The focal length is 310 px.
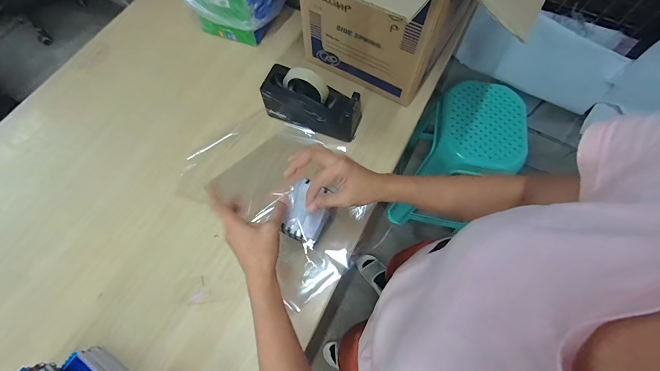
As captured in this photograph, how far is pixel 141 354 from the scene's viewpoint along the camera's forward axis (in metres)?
0.545

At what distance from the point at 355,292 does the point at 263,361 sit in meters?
1.169

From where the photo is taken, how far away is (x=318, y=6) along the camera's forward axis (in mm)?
607

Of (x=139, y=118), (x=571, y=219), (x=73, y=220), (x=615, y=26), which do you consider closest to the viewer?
(x=571, y=219)

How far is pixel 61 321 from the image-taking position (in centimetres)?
52.0

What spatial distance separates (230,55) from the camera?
0.789m

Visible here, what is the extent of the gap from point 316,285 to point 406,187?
0.875 ft

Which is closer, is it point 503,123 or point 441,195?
point 441,195

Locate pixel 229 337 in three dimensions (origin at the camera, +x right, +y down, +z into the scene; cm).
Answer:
(-20.5, 30.9, 62.0)

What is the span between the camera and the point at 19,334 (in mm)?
498

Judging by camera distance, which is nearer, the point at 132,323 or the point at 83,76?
the point at 132,323

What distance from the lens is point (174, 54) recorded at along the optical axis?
0.777 metres

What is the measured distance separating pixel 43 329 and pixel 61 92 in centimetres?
56.0

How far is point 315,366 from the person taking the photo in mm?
1299

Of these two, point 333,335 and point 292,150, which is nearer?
point 292,150

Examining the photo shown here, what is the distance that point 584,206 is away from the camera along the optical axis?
8.38 inches

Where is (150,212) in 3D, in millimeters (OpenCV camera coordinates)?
(-418, 62, 713)

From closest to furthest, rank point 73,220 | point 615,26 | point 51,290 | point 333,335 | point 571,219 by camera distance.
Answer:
1. point 571,219
2. point 51,290
3. point 73,220
4. point 615,26
5. point 333,335

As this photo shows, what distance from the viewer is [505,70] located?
3.694 ft

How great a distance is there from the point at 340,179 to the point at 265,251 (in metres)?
0.133

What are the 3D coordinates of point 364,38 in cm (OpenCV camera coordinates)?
(6.8, -29.3, 60.8)

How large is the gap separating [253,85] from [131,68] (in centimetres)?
30.3

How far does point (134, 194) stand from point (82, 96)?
0.280m
